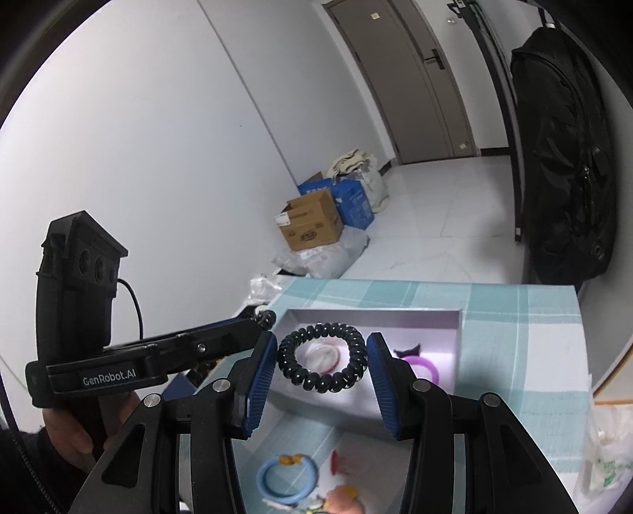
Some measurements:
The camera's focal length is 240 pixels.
Where along the depth axis is the checked tablecloth @ (526, 336), counting from the camera?
Options: 4 cm | 2 cm | 17 cm | 8 cm
17 cm

in the picture how much farther away point (408, 137) is than point (122, 182)
Options: 230 cm | 135 cm
135 cm

Quick one: depth of point (143, 218)?
Options: 75 cm | 17 cm | 36 cm | 8 cm
75 cm

